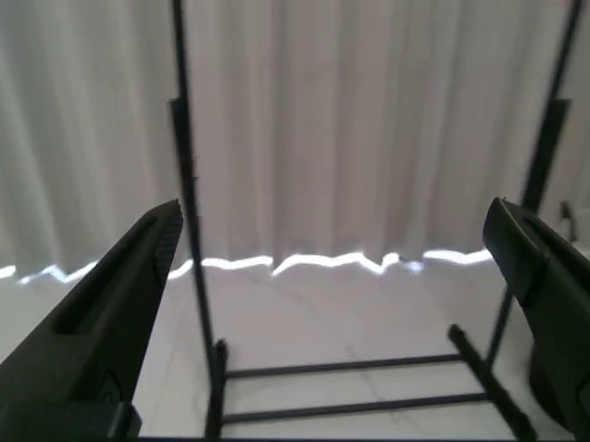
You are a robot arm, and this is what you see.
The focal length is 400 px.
Depth comparison between the spot at pixel 508,38 and the spot at pixel 153,393: which is farther?
A. the spot at pixel 508,38
B. the spot at pixel 153,393

A

For this photo, is the spot at pixel 429,253 or the spot at pixel 316,128 closer to the camera?
A. the spot at pixel 316,128
B. the spot at pixel 429,253

A

farther from camera: the spot at pixel 438,318 than the spot at pixel 466,384?
A. No
B. Yes

B

Tell me the distance from the camera to the spot at pixel 279,418.
A. 6 ft
B. 3 ft

B

How distant is the spot at pixel 508,38 from the spot at pixel 279,418? Round it.

4 ft

